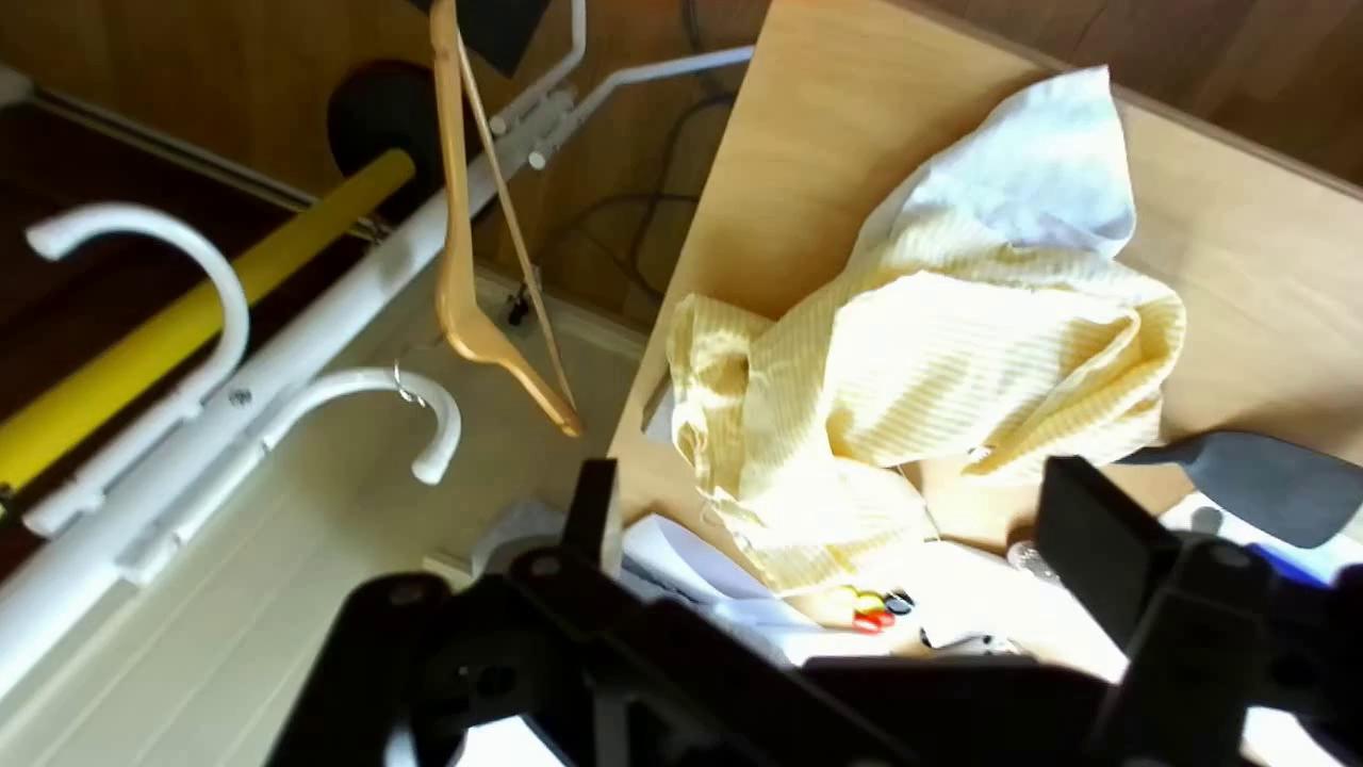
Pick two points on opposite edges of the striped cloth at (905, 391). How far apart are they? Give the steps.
Physical size ≈ 40.9 cm
Edge pixels: (694, 469), (1175, 294)
Size in the image = √((1175 - 694)² + (469 - 294)²) = 512 px
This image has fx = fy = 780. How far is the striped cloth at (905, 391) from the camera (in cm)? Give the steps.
Distance from the camera = focal length × physical size / size in the image = 780 × 40.9 / 512 = 62.3 cm
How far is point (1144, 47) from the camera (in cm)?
113.4
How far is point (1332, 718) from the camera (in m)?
0.11
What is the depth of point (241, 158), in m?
1.68
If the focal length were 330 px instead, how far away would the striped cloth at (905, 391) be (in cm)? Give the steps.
Distance from the camera = focal length × physical size / size in the image = 330 × 40.9 / 512 = 26.4 cm
